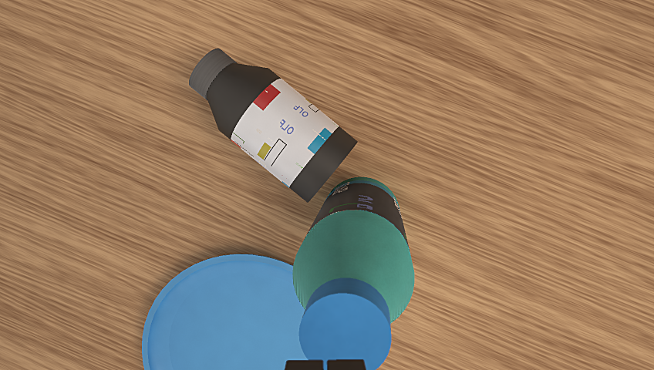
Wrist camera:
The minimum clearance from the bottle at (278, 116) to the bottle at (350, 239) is 8 millimetres.
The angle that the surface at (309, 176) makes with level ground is 14°.
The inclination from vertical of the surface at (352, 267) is 22°.
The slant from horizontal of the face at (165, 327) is 21°.
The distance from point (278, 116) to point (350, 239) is 103 millimetres.
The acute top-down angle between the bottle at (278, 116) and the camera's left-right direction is 39°.
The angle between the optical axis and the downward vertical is 12°.
